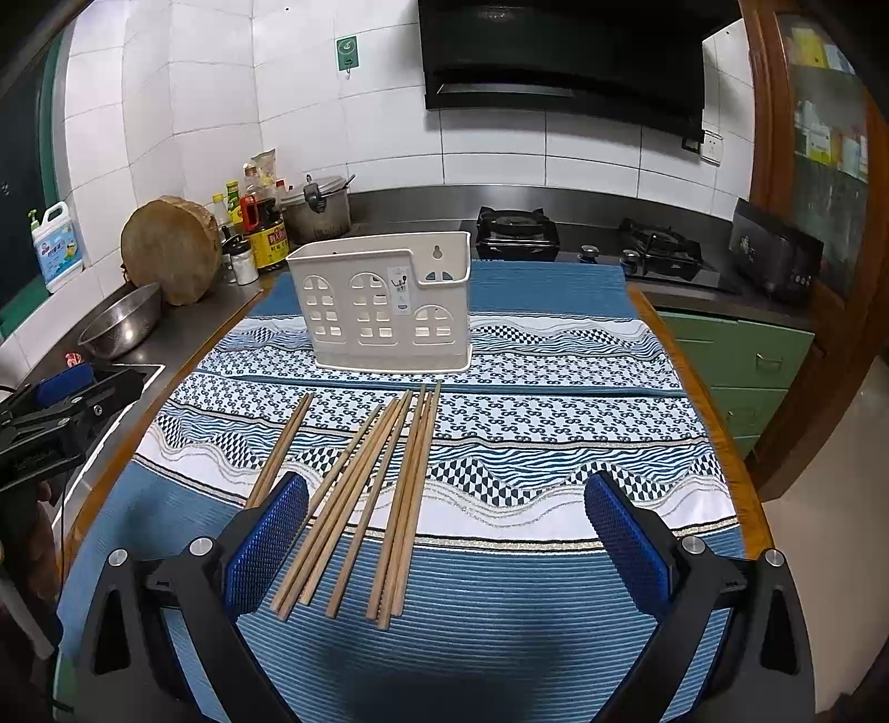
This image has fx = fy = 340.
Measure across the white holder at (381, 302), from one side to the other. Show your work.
True size ≈ 15.5 cm
Opposite edges: (378, 235), (379, 371)
Size in pixels = √((379 - 378)² + (371 - 235)²) = 136 px
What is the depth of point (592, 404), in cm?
33.0
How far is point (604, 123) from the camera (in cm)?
76.4
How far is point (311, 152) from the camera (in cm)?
93.2
